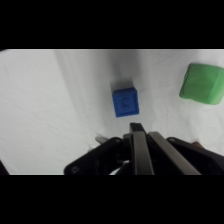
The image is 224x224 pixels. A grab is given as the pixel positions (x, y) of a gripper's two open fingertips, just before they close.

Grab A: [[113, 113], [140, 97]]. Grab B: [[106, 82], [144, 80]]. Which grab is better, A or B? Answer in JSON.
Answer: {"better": "A", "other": "misses"}

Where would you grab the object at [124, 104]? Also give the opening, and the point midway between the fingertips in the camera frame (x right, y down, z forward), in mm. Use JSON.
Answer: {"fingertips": [[109, 103], [140, 99]], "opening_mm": 77, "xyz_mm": [32, -30, 299]}

